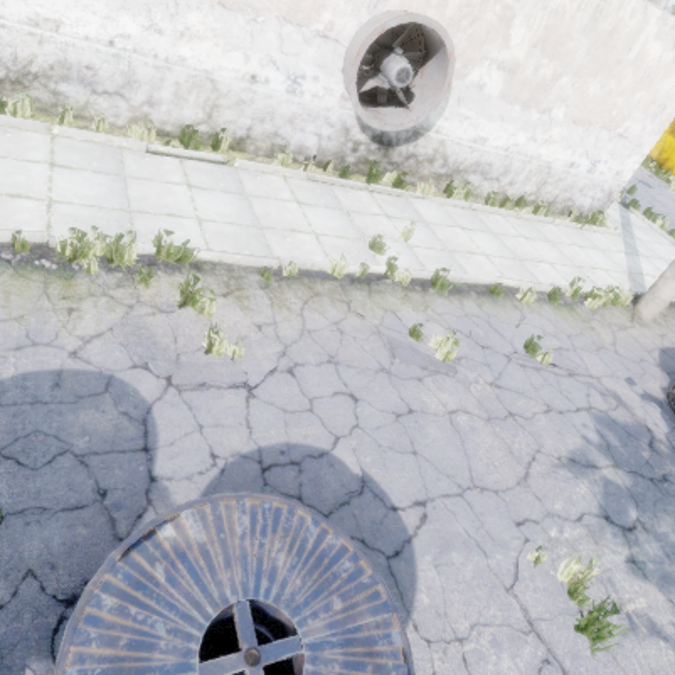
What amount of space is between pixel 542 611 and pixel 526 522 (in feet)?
3.18

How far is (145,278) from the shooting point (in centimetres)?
653

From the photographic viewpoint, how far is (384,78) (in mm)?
10113

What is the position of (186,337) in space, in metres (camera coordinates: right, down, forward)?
(-1.73, -0.03, 6.27)

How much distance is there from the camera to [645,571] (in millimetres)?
6247

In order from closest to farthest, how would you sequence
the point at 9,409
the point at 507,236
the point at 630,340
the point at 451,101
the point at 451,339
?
the point at 9,409
the point at 451,339
the point at 630,340
the point at 451,101
the point at 507,236

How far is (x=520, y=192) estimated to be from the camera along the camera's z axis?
552 inches

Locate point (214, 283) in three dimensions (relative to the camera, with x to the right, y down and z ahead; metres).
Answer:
(-1.63, -0.75, 7.18)

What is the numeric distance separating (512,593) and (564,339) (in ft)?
17.8

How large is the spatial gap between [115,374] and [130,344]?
385 millimetres

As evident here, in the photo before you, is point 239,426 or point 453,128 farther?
point 453,128

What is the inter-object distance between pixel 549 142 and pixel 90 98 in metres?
10.5

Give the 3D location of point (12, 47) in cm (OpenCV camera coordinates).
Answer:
(-499, -448, 797)

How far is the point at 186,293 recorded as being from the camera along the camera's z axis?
6367mm

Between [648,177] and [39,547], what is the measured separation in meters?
28.7

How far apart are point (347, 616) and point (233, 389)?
284cm

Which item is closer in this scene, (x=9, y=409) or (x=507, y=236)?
(x=9, y=409)

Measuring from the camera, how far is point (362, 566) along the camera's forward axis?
405cm

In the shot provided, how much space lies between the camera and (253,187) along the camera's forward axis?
9.58 metres

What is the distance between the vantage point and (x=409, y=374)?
728 centimetres

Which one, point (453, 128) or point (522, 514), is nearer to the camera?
point (522, 514)

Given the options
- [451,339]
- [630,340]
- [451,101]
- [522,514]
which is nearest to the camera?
[522,514]

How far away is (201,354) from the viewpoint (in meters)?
6.18
